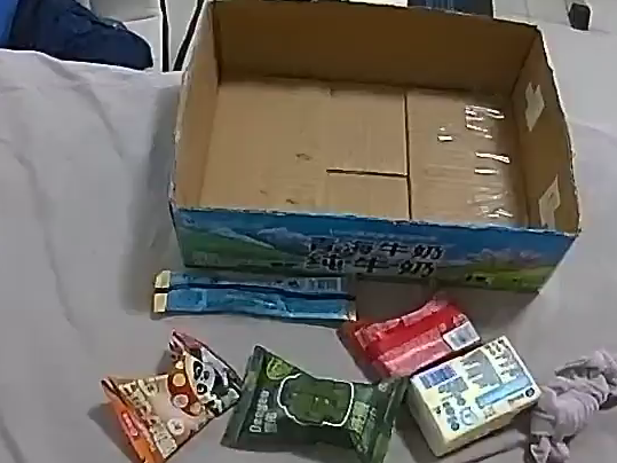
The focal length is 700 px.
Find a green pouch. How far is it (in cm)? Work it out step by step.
Position in the image: (316, 417)
Edges: (241, 396), (392, 432)
Apparent size = sqrt((392 - 241)**2 + (432 - 396)**2) = 155 px
Real size ~ 12.2 cm
Depth = focal length * real size / apparent size = 700 * 12.2 / 155 = 55.1 cm
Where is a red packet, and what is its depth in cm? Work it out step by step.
Position in the image: (408, 337)
Edges: (354, 357), (470, 323)
Apparent size = sqrt((470 - 354)**2 + (357 - 323)**2) = 121 px
Real size ~ 10.3 cm
Depth = focal length * real size / apparent size = 700 * 10.3 / 121 = 59.6 cm
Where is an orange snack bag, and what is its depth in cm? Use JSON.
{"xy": [167, 406], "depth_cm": 52.9}
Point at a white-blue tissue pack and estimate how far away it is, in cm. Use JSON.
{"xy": [476, 397], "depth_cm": 52.1}
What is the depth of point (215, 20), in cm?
64.3
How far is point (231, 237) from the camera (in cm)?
55.4
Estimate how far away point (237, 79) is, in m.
0.71
